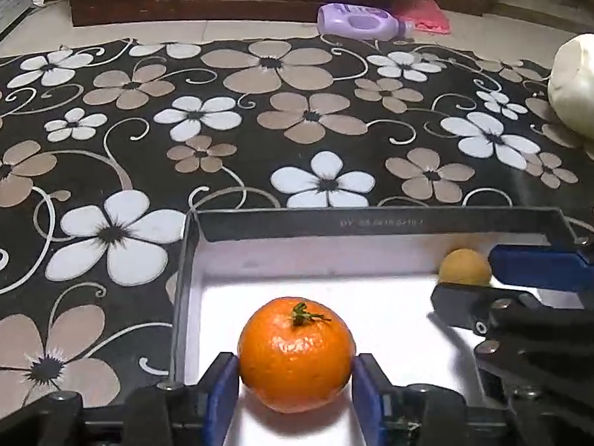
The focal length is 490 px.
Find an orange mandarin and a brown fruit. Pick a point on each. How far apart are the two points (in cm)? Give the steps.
Orange mandarin: pixel (297, 355), depth ≈ 14.9 cm
Brown fruit: pixel (464, 266), depth ≈ 21.2 cm
Gap in the image plane ≈ 8.0 cm
Depth gap = 21.2 - 14.9 = 6.3 cm
Total distance = √(gap in the image plane² + depth gap²) = √(8.0² + 6.3²) = 10.2 cm
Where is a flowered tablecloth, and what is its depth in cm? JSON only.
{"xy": [102, 155], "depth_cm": 28.6}
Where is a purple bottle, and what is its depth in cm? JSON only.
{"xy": [360, 21], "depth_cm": 146.1}
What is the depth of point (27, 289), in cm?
21.3
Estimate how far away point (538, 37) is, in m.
1.887
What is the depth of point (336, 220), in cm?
20.5
